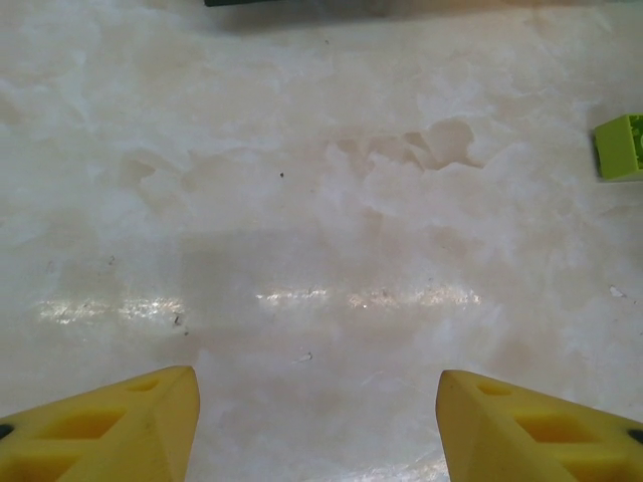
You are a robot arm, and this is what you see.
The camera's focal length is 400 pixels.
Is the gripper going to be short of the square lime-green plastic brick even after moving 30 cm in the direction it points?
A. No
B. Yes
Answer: A
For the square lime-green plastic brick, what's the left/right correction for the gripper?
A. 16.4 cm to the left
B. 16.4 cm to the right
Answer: B
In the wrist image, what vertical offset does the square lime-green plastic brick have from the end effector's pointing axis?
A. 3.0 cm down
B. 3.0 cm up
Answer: B
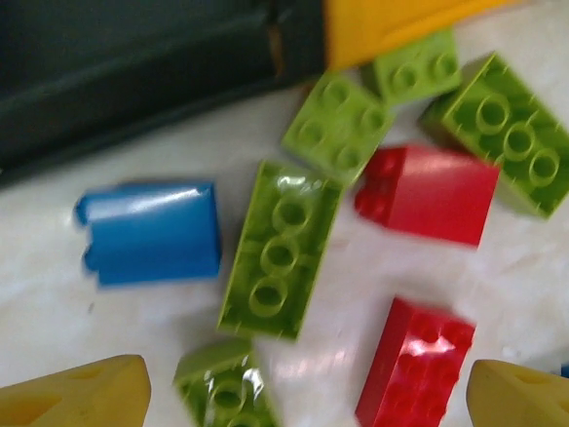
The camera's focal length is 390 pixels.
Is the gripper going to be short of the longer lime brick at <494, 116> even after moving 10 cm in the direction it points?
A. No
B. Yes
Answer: A
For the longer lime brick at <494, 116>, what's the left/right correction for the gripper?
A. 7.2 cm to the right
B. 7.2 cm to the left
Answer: A
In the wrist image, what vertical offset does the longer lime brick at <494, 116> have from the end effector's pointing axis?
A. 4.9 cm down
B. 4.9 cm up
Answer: B
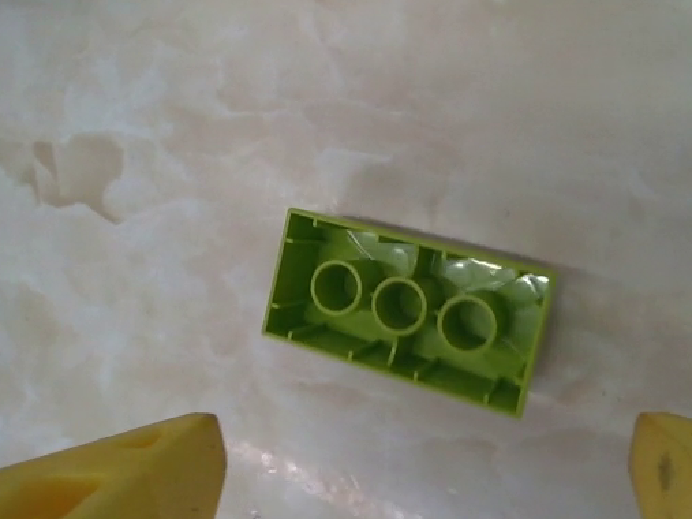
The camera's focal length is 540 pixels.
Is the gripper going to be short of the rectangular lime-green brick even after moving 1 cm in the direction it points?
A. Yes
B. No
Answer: A
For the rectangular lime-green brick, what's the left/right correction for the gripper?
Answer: 0.4 cm to the right
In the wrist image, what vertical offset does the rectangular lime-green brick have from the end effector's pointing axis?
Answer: 0.4 cm up
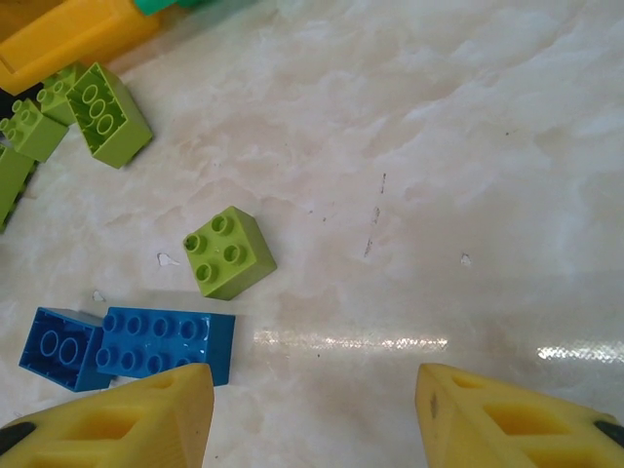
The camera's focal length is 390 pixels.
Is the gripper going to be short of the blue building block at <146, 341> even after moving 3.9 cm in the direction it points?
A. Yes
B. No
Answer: A
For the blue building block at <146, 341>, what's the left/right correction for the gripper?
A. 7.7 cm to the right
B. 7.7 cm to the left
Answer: B
